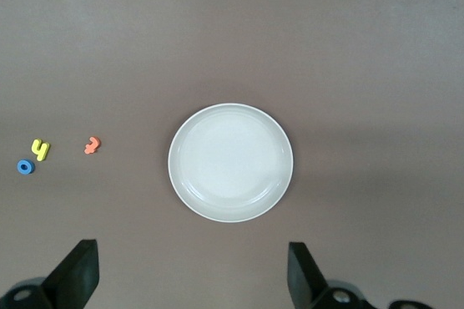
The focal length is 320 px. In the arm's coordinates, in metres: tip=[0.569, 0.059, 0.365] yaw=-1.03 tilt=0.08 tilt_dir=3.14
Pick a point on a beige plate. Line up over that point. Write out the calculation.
Beige plate: pixel (230, 162)
Where the gripper would land: (218, 126)
Offset right in the picture ≈ 0.020 m
Offset up in the picture ≈ -0.061 m
Picture right, in the arm's axes = (cos(yaw), sin(yaw)) = (cos(-1.03), sin(-1.03)) = (0.515, -0.857)
Picture up, in the arm's axes = (-sin(yaw), cos(yaw)) = (0.857, 0.515)
Move = offset right × picture right + offset up × picture up = 0.020 × (0.515, -0.857) + (-0.061) × (0.857, 0.515) = (-0.042, -0.049) m
New position = tip + move = (0.569, 0.059) + (-0.042, -0.049) = (0.527, 0.010) m
Distance to move = √((-0.042)² + (-0.049)²) = 0.065 m
Lined up before the move (within 0.02 m)? 0.065 ≥ 0.02, so no
